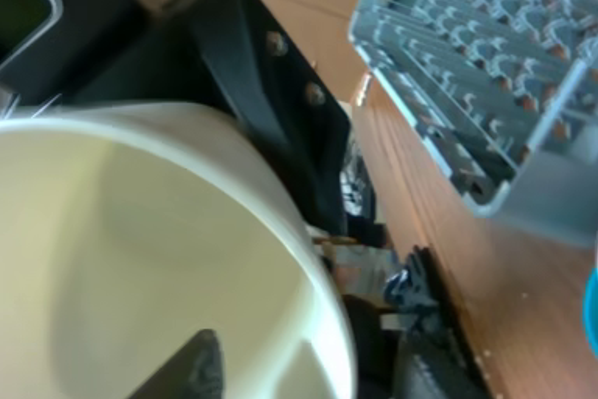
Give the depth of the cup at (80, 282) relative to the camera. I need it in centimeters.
The distance between the lens and the cup at (80, 282) is 12.9 cm.

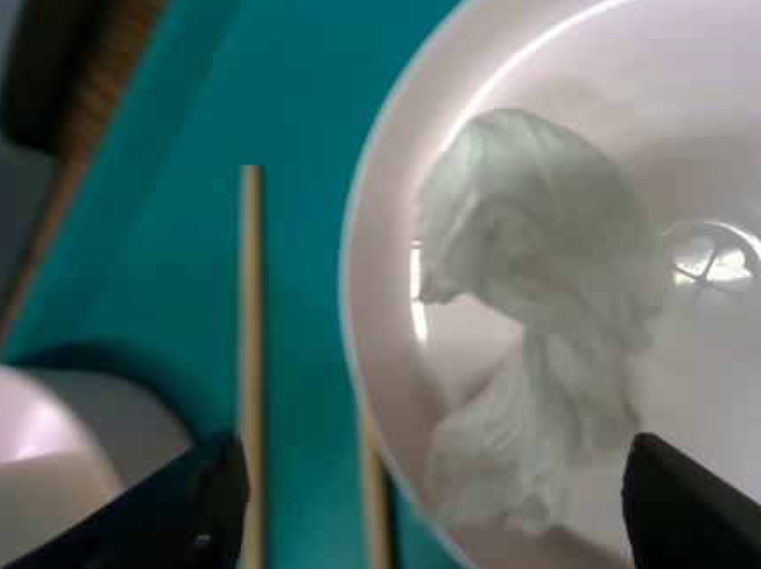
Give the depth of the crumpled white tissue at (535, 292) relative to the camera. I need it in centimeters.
The distance between the lens and the crumpled white tissue at (535, 292) is 15.5 cm.

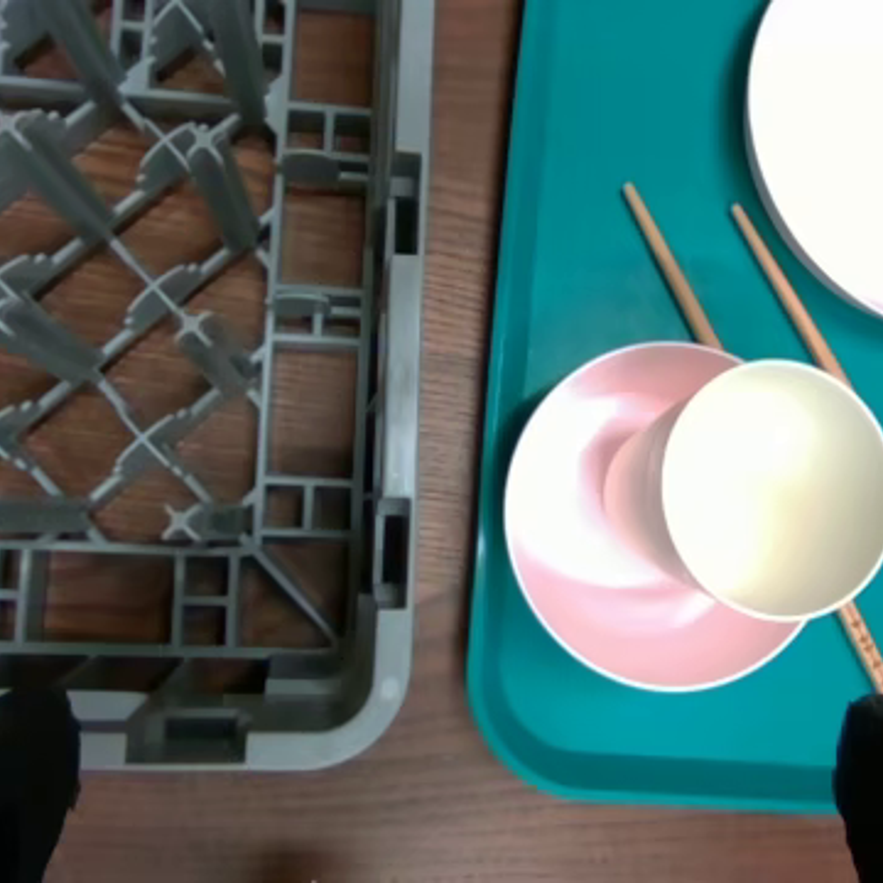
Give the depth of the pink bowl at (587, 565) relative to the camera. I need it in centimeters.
The distance between the lens and the pink bowl at (587, 565) is 31.0 cm.

